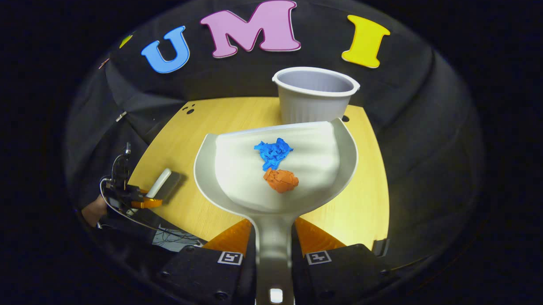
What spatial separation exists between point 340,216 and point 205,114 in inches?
19.40

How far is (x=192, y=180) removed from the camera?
274 mm

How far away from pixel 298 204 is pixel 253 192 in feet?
0.184

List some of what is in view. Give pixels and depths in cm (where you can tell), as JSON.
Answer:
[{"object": "crinkled orange paper scrap", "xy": [280, 180]}, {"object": "counter", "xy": [369, 201], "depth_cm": 20.2}, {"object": "crumpled blue paper scrap", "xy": [273, 152]}, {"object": "broom", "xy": [159, 182]}, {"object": "dustpan", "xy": [236, 179], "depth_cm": 17.4}, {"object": "garbage bin", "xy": [315, 97]}]

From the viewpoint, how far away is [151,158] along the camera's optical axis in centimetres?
32.9

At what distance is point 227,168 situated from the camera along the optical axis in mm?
184

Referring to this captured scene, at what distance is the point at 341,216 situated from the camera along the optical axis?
0.646 feet

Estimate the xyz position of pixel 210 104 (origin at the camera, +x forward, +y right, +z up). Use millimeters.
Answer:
(465, -225, 202)

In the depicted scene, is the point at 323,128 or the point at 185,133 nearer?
the point at 323,128

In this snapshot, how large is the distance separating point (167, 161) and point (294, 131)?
35.2cm

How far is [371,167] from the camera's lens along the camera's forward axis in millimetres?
246

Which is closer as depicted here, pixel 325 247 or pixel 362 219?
pixel 325 247

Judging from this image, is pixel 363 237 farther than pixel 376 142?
No

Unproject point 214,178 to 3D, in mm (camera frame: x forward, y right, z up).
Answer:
(171, -74, -37)

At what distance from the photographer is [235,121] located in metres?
0.380

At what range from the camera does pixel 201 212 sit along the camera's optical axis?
227mm

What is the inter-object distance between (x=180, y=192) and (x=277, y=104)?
1.250 feet

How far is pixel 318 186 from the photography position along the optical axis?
15.4 cm
